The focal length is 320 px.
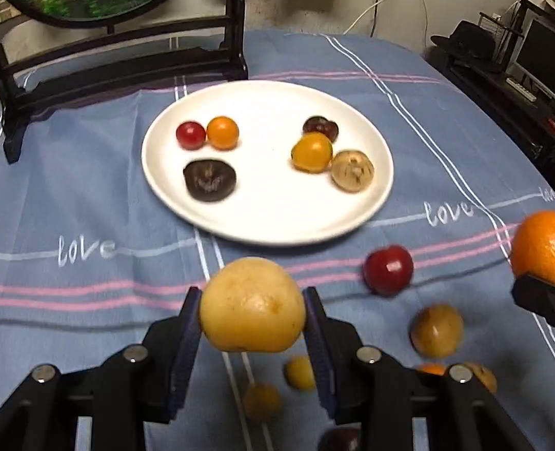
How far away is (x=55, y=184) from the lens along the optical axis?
27.3 cm

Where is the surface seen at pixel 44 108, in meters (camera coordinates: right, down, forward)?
(-0.359, -0.181, 0.367)

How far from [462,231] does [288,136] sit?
22.4 centimetres

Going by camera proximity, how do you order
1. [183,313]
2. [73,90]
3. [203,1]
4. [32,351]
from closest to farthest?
[183,313] < [32,351] < [73,90] < [203,1]

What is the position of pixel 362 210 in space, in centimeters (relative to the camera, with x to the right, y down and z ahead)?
(7.7, -1.3, 27.7)

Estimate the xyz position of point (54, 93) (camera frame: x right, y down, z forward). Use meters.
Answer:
(-0.309, -0.184, 0.331)

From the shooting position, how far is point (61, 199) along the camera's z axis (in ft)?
0.86

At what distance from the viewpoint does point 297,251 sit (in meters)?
0.27

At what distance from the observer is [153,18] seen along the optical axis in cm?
81.6

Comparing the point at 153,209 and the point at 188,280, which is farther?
the point at 153,209

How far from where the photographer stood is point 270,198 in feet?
0.97

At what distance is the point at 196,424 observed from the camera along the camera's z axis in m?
0.17

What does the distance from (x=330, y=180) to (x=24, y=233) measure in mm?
319

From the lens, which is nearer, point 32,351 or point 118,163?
point 32,351

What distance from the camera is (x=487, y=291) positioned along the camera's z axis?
0.852ft

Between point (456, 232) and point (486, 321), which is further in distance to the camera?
point (456, 232)

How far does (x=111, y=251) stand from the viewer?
23.7cm

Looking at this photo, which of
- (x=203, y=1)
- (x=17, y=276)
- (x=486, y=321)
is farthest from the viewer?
(x=203, y=1)

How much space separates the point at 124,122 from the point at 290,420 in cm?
36.7

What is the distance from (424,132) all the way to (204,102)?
299 mm

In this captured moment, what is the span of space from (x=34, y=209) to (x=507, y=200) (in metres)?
0.56

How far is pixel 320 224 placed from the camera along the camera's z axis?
0.28 metres

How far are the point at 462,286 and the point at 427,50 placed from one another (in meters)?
1.34
